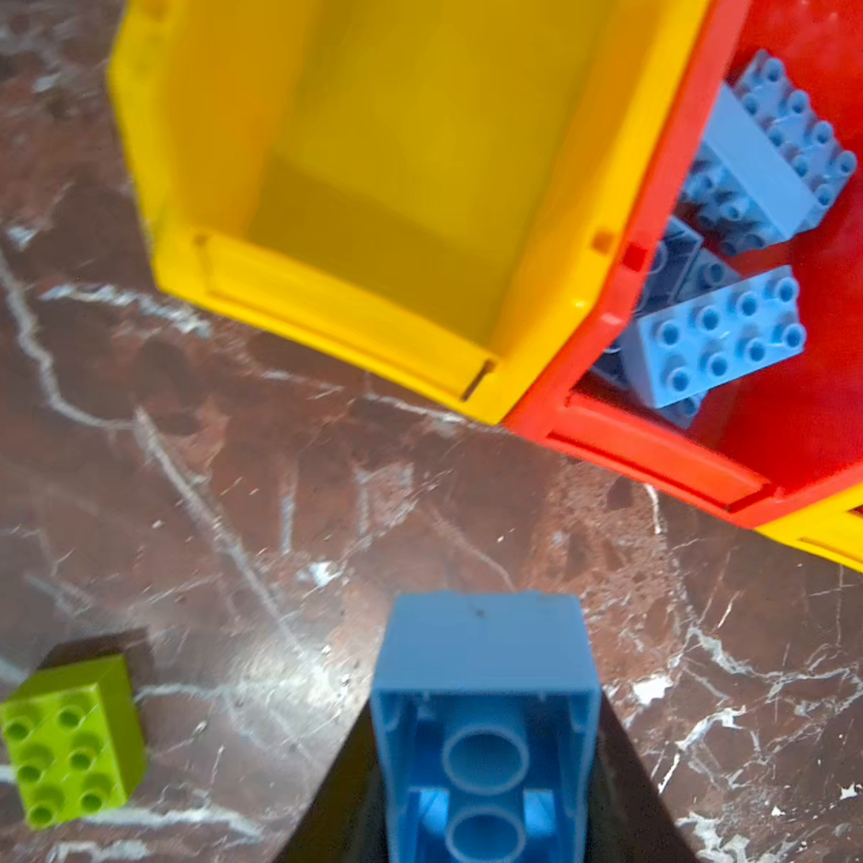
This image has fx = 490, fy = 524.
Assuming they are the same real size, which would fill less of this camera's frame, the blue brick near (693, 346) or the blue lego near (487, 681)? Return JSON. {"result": "the blue brick"}
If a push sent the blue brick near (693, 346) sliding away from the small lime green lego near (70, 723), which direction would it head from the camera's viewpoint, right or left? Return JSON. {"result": "right"}
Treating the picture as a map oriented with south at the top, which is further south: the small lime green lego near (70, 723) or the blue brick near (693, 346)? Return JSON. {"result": "the blue brick"}
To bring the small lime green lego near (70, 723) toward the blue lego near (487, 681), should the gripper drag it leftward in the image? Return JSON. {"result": "no"}
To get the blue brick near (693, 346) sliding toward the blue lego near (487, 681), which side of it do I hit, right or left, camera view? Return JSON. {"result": "right"}
